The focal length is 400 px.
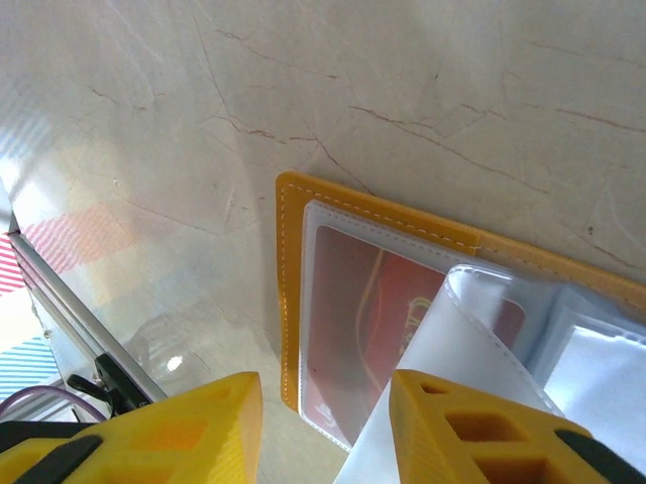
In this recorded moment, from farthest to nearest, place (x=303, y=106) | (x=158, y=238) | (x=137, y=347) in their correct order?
(x=137, y=347), (x=158, y=238), (x=303, y=106)

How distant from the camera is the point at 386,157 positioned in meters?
0.098

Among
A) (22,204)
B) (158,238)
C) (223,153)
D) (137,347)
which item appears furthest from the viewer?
(22,204)

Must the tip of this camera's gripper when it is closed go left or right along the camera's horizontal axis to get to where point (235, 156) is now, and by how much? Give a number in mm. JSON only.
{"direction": "left", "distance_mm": 30}

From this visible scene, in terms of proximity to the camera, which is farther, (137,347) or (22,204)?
(22,204)

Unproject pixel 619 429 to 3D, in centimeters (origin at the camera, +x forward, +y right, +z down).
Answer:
(8.1, 6.2, 3.8)

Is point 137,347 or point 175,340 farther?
point 137,347

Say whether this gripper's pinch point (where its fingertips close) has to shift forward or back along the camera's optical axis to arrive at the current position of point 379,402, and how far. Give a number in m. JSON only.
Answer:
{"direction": "forward", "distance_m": 0.025}

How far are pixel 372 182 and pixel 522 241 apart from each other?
0.038 metres

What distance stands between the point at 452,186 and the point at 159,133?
0.123m

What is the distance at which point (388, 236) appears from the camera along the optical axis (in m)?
0.101

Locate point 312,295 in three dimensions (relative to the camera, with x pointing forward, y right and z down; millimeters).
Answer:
(128, -2, 17)

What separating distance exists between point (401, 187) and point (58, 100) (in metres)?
0.212

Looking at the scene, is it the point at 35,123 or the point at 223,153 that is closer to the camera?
the point at 223,153

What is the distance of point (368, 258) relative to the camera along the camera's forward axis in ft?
0.353

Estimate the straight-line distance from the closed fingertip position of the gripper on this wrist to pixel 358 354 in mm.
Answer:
32

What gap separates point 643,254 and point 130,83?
17.7cm

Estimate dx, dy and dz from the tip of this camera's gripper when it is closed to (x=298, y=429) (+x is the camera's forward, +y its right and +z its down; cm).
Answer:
(8.8, -1.1, 5.0)

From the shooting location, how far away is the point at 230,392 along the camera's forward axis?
0.256 feet

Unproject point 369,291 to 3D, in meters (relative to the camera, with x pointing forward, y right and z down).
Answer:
(0.111, 0.014, 0.014)

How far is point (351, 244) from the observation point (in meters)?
0.110

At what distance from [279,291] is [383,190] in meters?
0.057

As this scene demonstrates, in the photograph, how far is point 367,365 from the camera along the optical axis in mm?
122

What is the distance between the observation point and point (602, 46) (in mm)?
64

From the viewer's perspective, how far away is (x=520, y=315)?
0.281 ft

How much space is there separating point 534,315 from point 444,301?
0.061 feet

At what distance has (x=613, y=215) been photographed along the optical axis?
0.072 metres
